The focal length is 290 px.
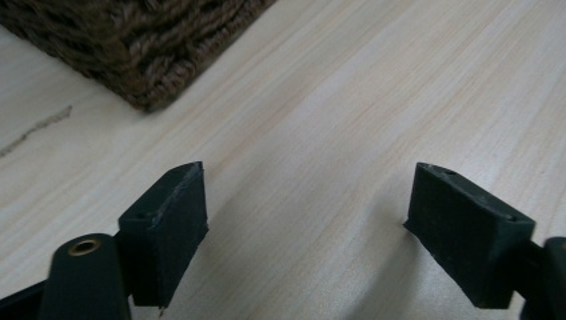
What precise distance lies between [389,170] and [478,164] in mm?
37

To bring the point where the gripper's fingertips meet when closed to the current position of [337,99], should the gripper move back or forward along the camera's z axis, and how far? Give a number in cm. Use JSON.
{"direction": "forward", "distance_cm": 2.1}

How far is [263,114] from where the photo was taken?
131 mm

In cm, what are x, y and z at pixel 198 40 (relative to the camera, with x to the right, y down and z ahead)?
(-3.8, -5.4, 13.1)

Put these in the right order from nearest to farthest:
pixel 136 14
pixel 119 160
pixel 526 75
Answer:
1. pixel 136 14
2. pixel 119 160
3. pixel 526 75

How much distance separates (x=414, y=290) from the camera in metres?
0.10

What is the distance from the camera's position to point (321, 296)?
96mm

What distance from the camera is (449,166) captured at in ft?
0.39

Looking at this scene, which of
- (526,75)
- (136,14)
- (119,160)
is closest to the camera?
(136,14)

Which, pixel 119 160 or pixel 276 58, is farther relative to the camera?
pixel 276 58

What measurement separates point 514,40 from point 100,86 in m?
0.21

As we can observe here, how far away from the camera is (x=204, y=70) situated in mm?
143

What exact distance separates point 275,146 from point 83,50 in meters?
0.08

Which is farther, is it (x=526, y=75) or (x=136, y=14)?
(x=526, y=75)

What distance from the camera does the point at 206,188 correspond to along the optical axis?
115 mm

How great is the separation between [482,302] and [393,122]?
0.262 ft

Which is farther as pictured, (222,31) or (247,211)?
(222,31)

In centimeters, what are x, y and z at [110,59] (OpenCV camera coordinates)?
(-6.1, -3.6, 10.2)

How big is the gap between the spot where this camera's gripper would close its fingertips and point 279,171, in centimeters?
1.2

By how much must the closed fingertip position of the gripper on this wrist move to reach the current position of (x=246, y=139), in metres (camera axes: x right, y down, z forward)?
(-0.025, -0.016, 0.012)

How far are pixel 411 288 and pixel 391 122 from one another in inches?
2.69

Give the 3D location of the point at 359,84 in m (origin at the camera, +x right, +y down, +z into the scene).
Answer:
(0.037, -0.036, 0.139)

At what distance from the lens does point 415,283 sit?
98mm

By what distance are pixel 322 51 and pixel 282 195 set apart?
81 mm

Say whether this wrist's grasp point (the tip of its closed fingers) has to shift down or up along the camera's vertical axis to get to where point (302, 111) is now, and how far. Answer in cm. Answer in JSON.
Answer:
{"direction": "up", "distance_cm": 3.0}

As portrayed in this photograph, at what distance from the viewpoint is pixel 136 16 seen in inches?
3.85

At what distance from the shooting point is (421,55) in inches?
5.80
